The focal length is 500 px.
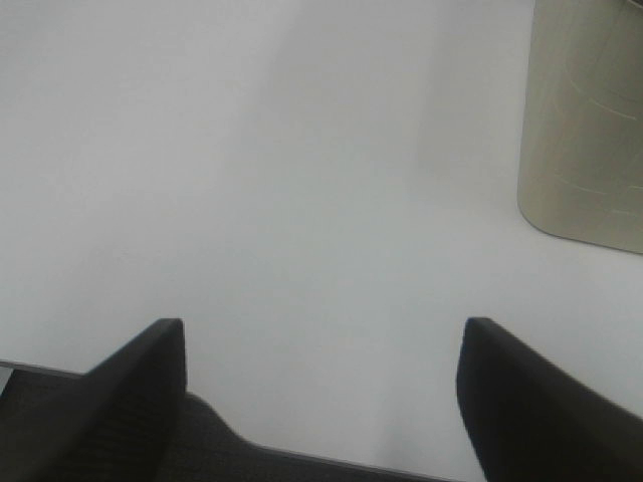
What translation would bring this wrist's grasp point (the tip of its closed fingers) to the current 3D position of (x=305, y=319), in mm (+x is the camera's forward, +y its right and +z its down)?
(237, -11, 37)

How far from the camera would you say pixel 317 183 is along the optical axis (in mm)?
423

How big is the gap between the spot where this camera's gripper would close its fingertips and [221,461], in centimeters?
22.4

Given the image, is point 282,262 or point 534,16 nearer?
point 282,262

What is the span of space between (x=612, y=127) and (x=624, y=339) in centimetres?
15.1

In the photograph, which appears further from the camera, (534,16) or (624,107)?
(534,16)

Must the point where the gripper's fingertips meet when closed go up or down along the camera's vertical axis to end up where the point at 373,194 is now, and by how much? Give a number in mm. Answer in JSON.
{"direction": "up", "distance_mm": 56}

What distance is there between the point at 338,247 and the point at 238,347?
10.6 centimetres

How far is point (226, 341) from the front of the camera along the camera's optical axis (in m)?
0.35

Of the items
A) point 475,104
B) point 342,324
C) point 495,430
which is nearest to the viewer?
point 495,430

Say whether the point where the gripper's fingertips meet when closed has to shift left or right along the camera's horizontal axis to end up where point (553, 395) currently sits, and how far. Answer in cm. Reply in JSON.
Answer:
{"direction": "right", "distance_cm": 3.8}

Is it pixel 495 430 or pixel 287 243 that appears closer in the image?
pixel 495 430

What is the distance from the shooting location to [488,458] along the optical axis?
10.4 cm

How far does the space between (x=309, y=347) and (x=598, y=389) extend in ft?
0.62

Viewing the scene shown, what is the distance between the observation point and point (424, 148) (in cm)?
44.2

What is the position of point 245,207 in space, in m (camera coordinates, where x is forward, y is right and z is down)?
(0.411, -0.062, -0.013)

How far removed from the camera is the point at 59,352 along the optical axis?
1.141 ft

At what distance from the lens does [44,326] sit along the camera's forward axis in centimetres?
35.8

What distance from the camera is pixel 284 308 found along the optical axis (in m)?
0.36

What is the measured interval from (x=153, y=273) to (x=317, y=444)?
17.3 centimetres

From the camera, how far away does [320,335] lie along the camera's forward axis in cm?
35.1

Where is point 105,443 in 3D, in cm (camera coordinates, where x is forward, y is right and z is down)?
(7.8, -3.3, 3.4)

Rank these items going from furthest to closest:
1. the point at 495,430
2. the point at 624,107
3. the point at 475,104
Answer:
the point at 475,104 → the point at 624,107 → the point at 495,430

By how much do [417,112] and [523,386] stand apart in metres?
0.40

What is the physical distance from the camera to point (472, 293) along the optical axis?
36.6cm

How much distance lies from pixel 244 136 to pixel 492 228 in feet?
0.75

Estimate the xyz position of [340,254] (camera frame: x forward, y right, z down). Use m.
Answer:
(0.386, 0.014, 0.024)
